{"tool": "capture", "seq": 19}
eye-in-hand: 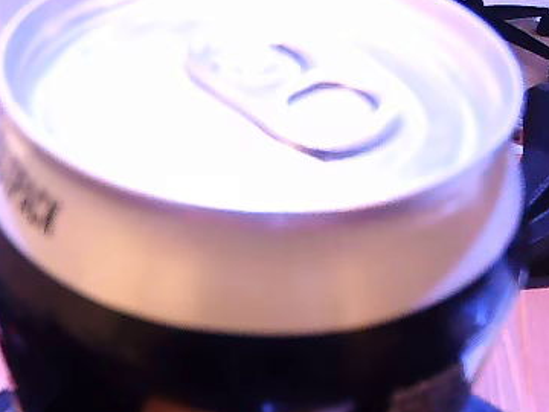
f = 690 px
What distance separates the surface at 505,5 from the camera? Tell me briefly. About 247.0 cm from the camera.
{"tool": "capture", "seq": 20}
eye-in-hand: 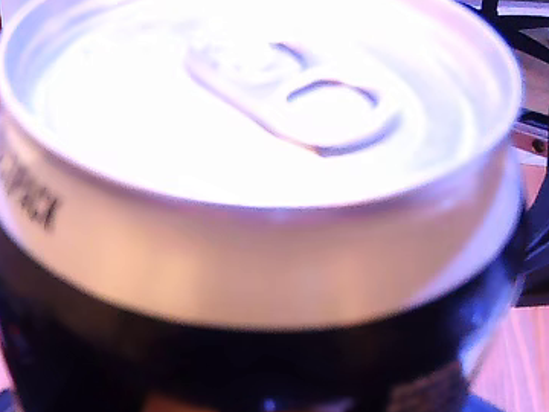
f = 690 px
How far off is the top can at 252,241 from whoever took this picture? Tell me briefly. I'd say 6.1 cm.
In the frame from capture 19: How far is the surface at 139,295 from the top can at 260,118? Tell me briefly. Around 2.1 cm, point to point.
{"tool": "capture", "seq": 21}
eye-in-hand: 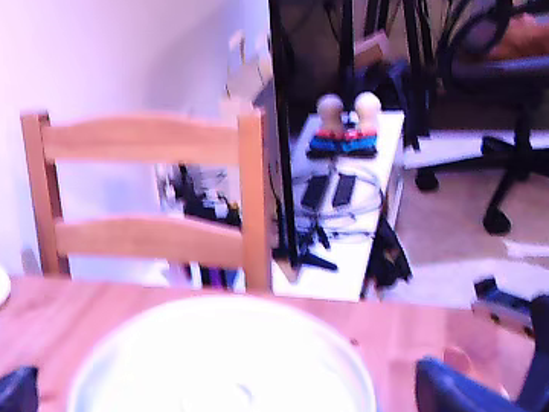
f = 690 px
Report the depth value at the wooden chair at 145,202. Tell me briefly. Maybe 131.5 cm.
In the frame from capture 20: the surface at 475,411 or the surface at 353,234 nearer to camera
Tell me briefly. Looks like the surface at 353,234.
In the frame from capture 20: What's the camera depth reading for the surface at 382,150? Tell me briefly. Around 6.8 cm.
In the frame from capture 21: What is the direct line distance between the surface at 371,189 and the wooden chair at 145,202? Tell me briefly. Roughly 64.8 cm in a straight line.
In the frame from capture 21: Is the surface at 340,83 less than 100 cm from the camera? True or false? False.
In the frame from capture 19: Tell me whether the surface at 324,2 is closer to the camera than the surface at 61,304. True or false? False.
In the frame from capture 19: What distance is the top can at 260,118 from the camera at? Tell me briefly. Approximately 6.9 cm.
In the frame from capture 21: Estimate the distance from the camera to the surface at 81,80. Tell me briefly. About 111.6 cm.
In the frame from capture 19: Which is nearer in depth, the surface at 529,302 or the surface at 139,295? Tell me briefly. The surface at 139,295 is in front.
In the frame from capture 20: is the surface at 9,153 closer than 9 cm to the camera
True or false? True.
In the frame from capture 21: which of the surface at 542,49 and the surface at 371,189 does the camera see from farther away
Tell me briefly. It would be the surface at 542,49.
